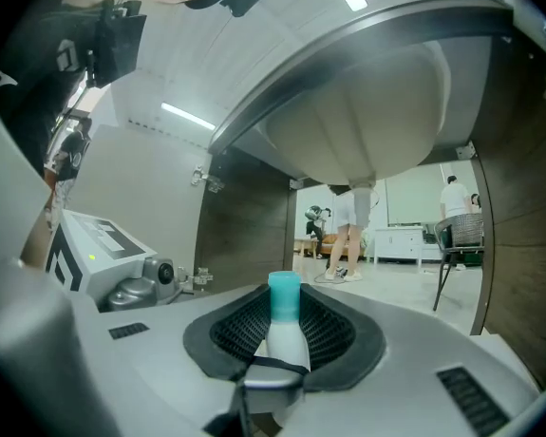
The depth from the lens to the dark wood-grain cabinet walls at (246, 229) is 20.3 in.
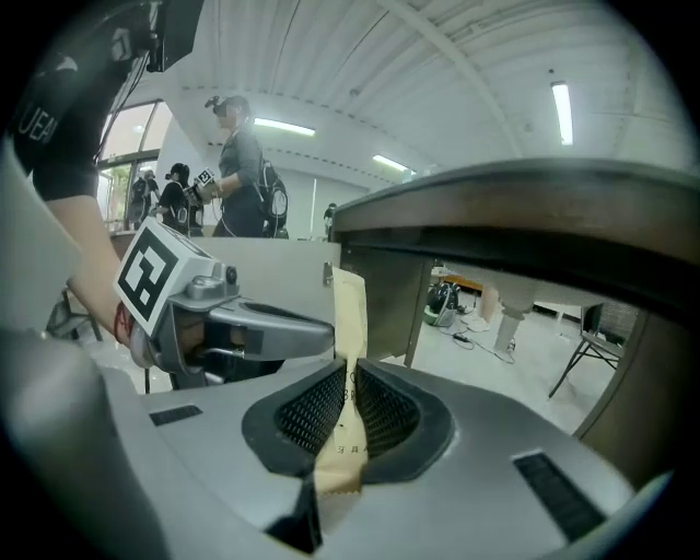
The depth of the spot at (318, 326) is 5.6 in.
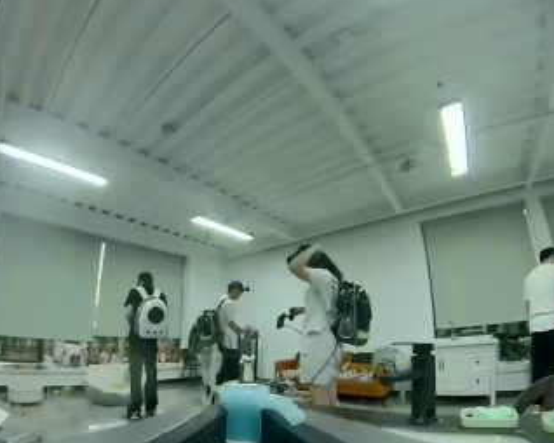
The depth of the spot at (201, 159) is 117.7 in.
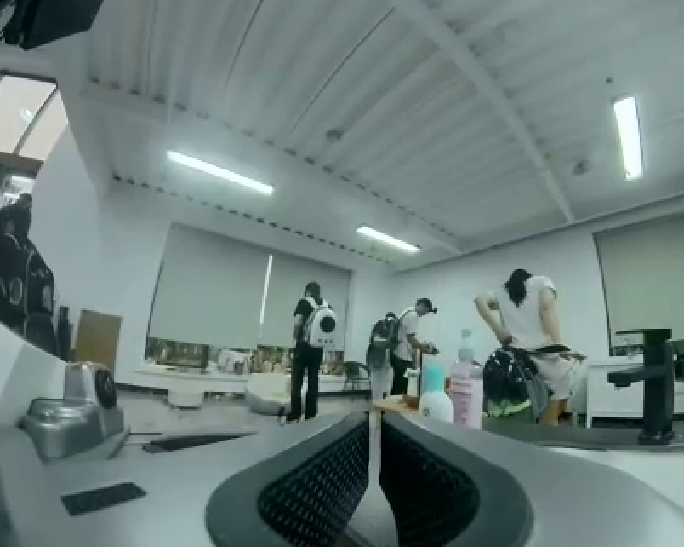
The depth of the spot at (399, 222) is 139.5 in.
